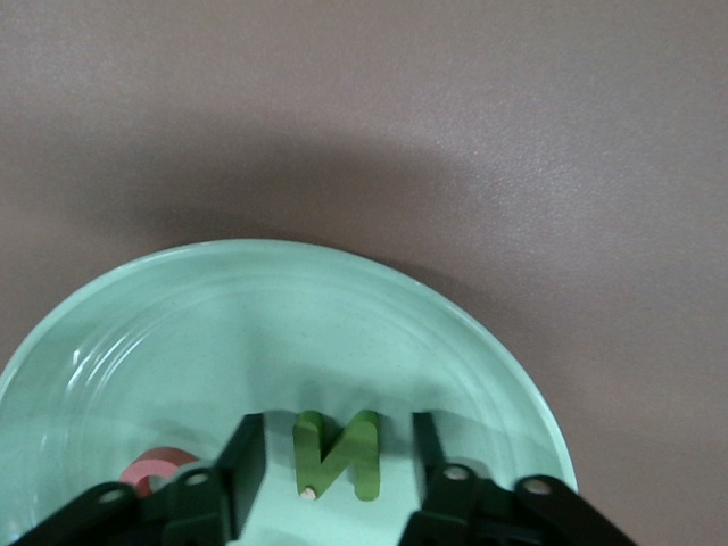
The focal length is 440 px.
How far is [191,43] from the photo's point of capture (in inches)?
5.44

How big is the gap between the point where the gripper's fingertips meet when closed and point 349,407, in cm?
1.5

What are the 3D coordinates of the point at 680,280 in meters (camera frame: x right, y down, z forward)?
(0.104, 0.002, 0.145)

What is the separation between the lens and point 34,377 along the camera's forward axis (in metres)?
0.14

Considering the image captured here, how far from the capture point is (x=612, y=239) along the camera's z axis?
143 mm

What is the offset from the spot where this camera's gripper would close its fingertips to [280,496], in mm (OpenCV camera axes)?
(-22, 24, 1)

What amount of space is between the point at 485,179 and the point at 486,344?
5.3 centimetres

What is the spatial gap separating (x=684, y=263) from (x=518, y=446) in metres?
0.08

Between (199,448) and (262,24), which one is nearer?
(262,24)

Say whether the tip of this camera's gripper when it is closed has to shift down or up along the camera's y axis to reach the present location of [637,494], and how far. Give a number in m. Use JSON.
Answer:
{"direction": "down", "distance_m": 0.021}

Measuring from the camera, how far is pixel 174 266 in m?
0.13

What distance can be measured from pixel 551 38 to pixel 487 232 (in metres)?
0.06

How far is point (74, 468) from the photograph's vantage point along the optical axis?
160 mm

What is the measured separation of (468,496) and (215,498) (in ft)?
0.20

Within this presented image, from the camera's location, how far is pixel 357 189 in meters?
0.14

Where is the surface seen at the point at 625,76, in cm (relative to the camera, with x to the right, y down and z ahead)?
(7.9, -6.1, 13.3)

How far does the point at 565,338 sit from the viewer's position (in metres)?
0.15

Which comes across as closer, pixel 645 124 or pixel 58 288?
pixel 645 124

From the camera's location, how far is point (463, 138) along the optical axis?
14.0cm

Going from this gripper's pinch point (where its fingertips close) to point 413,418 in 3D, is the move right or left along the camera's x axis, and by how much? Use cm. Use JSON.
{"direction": "right", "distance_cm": 2.7}

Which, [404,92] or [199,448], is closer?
[404,92]

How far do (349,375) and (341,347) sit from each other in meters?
0.01

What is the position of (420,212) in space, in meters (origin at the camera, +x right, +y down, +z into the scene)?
(0.018, -0.021, 0.145)

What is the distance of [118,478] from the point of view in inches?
6.48
